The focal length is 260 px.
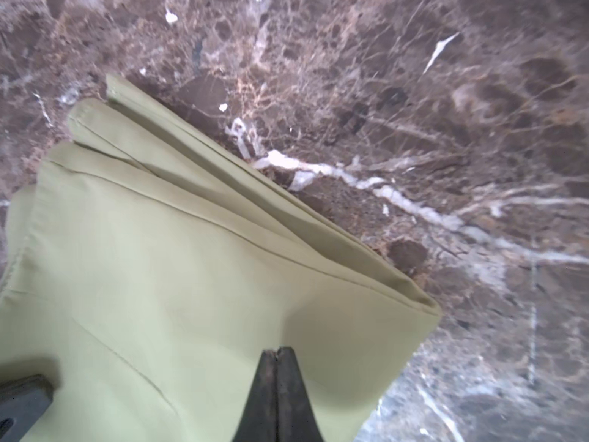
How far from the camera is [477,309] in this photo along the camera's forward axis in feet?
0.384

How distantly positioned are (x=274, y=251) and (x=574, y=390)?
0.440ft

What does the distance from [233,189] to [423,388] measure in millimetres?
125

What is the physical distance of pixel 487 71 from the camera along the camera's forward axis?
0.111 m

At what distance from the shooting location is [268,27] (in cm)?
12.6

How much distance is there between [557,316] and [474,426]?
57mm

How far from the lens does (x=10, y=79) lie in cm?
15.8

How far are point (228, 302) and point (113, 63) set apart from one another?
0.147m

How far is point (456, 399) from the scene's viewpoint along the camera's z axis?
121mm

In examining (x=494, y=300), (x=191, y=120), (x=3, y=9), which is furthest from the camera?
(x=3, y=9)

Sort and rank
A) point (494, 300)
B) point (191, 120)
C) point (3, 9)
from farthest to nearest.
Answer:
point (3, 9) → point (191, 120) → point (494, 300)

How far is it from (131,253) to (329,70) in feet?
0.418

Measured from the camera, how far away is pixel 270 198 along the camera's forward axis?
125 mm

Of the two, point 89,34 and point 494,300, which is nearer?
point 494,300

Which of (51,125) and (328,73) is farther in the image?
(51,125)

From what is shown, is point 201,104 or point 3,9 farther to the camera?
point 3,9

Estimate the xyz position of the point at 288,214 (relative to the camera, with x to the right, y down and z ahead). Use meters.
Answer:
(-0.003, -0.003, 0.125)

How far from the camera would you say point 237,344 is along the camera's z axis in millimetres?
122

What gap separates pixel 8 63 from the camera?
0.518 ft

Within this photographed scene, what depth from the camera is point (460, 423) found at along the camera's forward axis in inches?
4.76

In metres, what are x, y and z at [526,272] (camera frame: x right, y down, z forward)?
(0.096, 0.020, 0.113)

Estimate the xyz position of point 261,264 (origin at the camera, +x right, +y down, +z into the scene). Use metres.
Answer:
(-0.016, 0.019, 0.119)

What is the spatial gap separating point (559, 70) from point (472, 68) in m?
0.030
